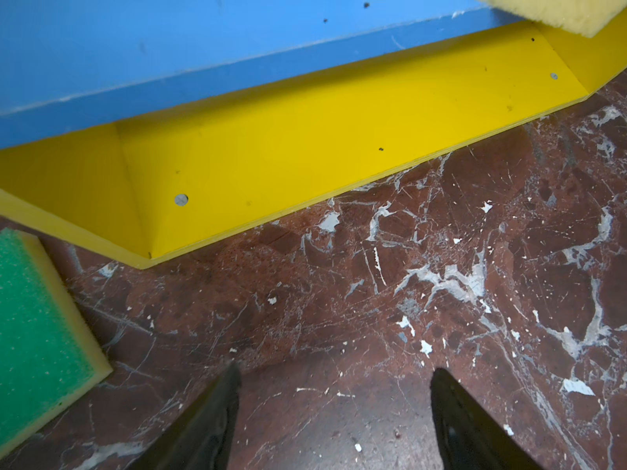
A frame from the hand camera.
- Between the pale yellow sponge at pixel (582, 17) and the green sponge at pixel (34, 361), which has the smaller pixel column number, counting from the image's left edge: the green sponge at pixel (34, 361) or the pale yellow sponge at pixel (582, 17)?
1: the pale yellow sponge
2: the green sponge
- 2
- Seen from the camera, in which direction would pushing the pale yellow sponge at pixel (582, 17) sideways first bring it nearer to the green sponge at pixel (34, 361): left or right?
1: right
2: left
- 2
